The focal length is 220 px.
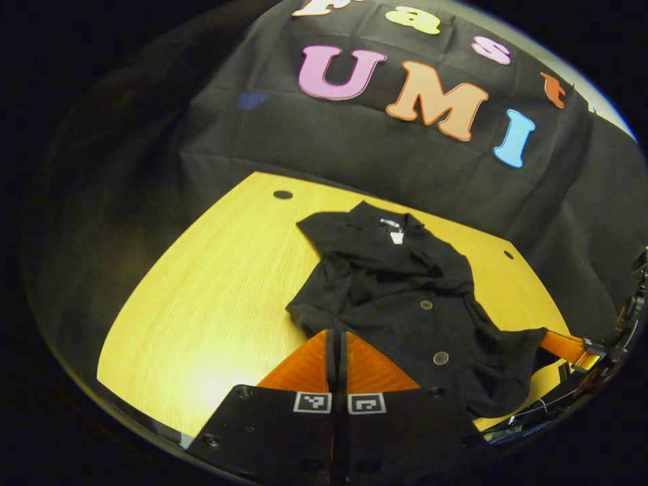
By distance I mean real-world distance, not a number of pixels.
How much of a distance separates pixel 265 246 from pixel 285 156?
0.49m

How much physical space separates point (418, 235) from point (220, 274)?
0.40 metres

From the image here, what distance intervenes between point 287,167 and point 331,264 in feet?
1.77

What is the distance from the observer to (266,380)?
0.08 m

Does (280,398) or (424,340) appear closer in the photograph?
(280,398)

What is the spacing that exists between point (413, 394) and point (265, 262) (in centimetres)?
28.1

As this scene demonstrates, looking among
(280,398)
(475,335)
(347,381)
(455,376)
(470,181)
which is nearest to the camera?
(280,398)

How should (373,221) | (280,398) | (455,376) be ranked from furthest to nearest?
1. (373,221)
2. (455,376)
3. (280,398)

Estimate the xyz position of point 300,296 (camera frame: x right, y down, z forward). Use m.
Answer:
(-0.030, 0.077, 0.263)

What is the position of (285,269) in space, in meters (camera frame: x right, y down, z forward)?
(-0.057, 0.044, 0.305)

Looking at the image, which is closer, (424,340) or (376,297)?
(424,340)

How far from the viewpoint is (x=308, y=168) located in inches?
27.76

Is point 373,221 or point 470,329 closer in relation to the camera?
point 470,329

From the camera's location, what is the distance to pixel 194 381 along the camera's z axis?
14.1cm

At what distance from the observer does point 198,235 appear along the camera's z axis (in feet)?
1.05

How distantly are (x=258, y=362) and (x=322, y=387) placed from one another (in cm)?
14.7

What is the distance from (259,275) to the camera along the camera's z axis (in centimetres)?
28.5

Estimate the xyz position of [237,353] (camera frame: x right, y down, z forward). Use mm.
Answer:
(-94, 132, 187)

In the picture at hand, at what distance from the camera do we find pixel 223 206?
0.41 metres

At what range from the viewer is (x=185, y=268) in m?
0.26

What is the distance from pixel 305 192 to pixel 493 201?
729 millimetres

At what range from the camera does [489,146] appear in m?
0.52

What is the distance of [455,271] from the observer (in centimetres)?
33.5
